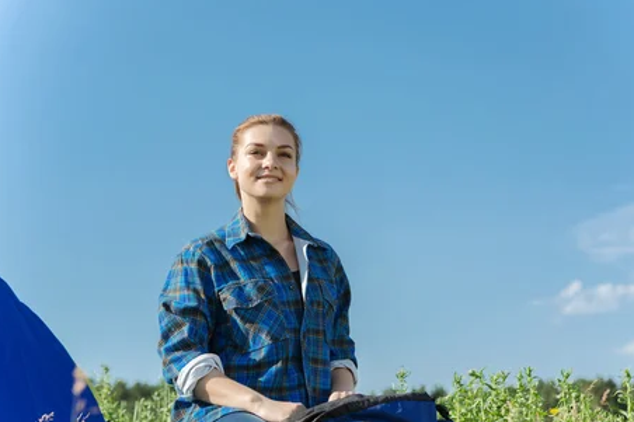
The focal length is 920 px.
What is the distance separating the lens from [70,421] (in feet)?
12.2

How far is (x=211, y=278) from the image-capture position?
106 inches

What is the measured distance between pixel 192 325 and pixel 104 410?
2611mm

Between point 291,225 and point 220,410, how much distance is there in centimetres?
74

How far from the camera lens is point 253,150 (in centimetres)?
282

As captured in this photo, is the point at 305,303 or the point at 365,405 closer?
the point at 365,405

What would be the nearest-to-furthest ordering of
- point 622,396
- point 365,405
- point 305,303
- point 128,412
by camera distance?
point 365,405 → point 305,303 → point 622,396 → point 128,412

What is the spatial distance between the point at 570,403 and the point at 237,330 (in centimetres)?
198

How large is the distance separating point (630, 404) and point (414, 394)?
1963 millimetres

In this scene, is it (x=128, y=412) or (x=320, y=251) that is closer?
(x=320, y=251)

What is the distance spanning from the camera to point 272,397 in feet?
8.61

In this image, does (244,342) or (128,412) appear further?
(128,412)

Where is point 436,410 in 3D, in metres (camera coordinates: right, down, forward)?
(0.34, 0.56, 2.57)

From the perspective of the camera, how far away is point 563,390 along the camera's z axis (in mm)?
4046

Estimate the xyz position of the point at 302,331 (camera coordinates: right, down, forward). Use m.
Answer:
(-0.04, 0.35, 2.71)

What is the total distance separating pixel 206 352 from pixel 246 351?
0.14 meters

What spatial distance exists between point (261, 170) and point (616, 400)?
2.39m

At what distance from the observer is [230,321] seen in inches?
105

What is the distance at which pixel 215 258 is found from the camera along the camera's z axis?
8.91 ft

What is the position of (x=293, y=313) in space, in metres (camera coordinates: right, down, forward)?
(-0.07, 0.30, 2.74)

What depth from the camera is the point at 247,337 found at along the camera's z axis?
2.64 metres

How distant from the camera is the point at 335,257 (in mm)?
3020

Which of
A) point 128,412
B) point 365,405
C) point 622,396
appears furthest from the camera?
point 128,412
